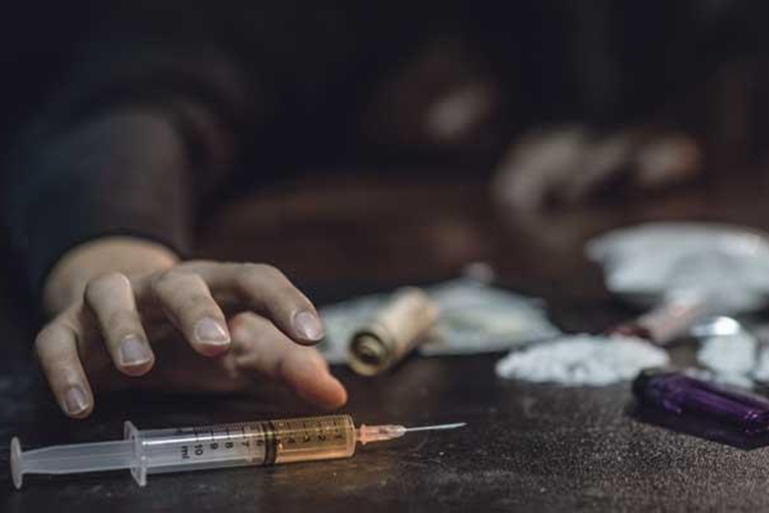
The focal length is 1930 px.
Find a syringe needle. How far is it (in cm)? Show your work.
Position in the image: (437, 427)
Endpoints: (406, 430), (466, 424)
Apparent span = √((466 − 406)² + (430 − 424)²) = 60 px
Real span ≈ 2.4 cm
Distance from the camera = focal length × real span ÷ apparent span = 1930 × 2.4 ÷ 60 = 77.2 cm
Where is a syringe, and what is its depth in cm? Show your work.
Position in the image: (208, 445)
Endpoints: (10, 462), (461, 425)
Apparent span = √((461 − 10)² + (462 − 425)²) = 453 px
Real span ≈ 16.3 cm
Distance from the camera = focal length × real span ÷ apparent span = 1930 × 16.3 ÷ 453 = 69.4 cm
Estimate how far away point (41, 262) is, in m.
0.891
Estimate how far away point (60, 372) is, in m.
0.711
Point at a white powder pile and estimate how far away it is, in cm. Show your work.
Position in the image: (582, 360)
Endpoints: (496, 367), (666, 355)
Apparent span = √((666 − 496)² + (367 − 355)²) = 170 px
Real span ≈ 7.2 cm
Distance from the camera = focal length × real span ÷ apparent span = 1930 × 7.2 ÷ 170 = 81.7 cm
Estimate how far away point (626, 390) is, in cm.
78.6
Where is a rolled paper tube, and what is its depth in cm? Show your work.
Position in the image: (392, 332)
Endpoints: (353, 369), (428, 297)
Apparent span = √((428 − 353)² + (369 − 297)²) = 104 px
Real span ≈ 4.5 cm
Distance from the camera = focal length × real span ÷ apparent span = 1930 × 4.5 ÷ 104 = 83.5 cm
